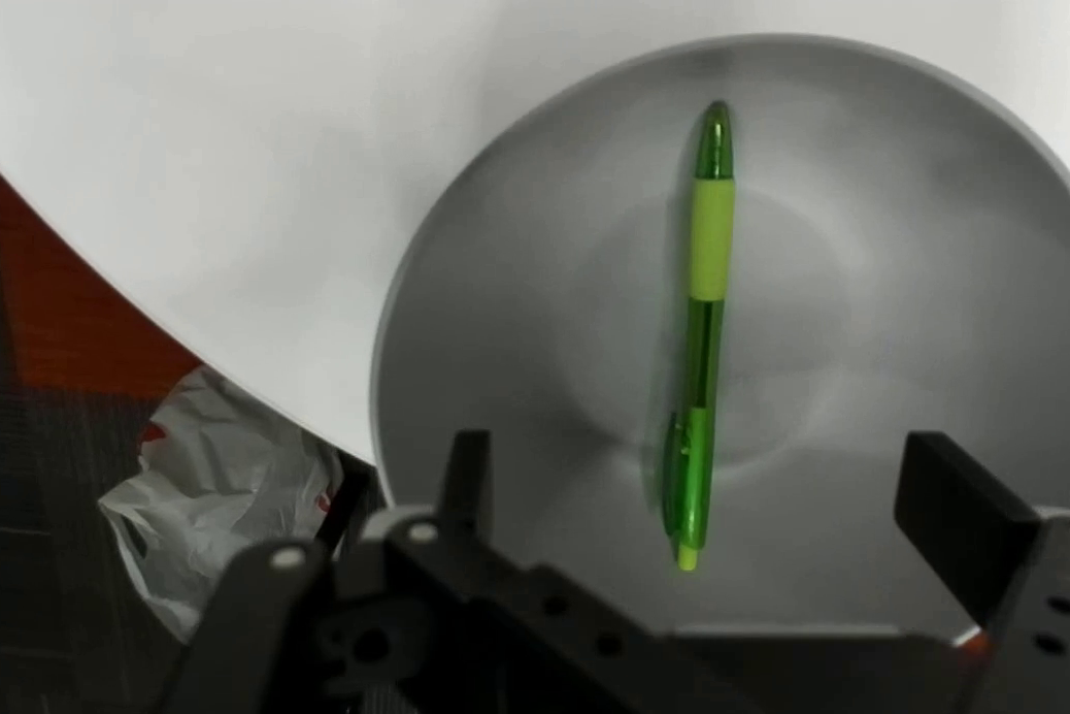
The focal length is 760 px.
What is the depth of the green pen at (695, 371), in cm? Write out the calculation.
Actual size ≈ 13.3 cm
Edge pixels: (680, 566), (718, 101)
Size in the image = √((718 - 680)² + (566 - 101)²) = 467 px
Depth = focal length · actual size / size in the image = 760 · 13.3 / 467 = 21.6 cm
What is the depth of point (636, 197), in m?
0.20
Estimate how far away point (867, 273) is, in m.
0.22
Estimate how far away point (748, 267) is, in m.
0.22
